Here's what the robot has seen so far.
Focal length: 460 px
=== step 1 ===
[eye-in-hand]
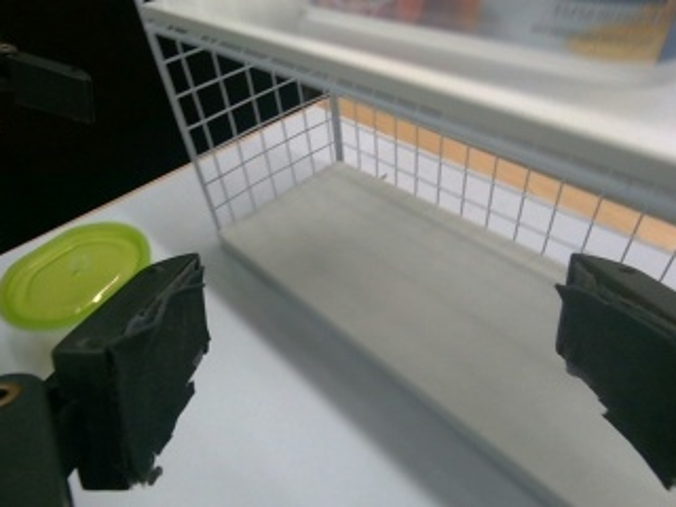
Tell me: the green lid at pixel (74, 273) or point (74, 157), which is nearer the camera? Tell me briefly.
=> The green lid at pixel (74, 273), by the look of it.
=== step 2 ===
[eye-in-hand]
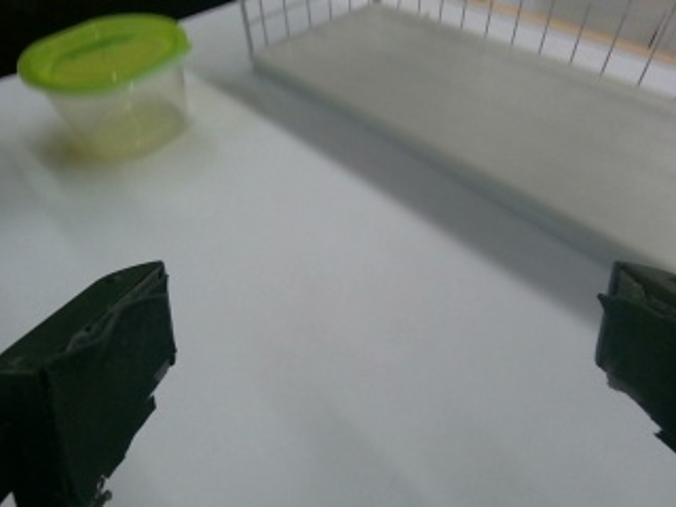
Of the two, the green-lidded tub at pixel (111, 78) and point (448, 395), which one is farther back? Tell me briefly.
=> The green-lidded tub at pixel (111, 78).
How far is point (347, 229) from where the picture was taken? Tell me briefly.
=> I'd say 26.2 cm.
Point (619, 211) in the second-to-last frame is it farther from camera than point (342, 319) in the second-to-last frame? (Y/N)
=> Y
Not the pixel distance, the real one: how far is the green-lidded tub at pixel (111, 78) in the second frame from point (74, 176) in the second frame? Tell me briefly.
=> About 7.7 cm.
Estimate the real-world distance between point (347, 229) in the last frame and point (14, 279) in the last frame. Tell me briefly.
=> Around 18.7 cm, point to point.
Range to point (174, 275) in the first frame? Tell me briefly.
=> It's about 8.6 cm away.
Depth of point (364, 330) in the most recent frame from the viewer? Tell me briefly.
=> Looks like 21.8 cm.
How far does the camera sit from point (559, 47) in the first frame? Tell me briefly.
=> It's 15.2 cm away.
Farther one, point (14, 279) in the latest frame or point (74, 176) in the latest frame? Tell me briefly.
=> Point (74, 176) in the latest frame.
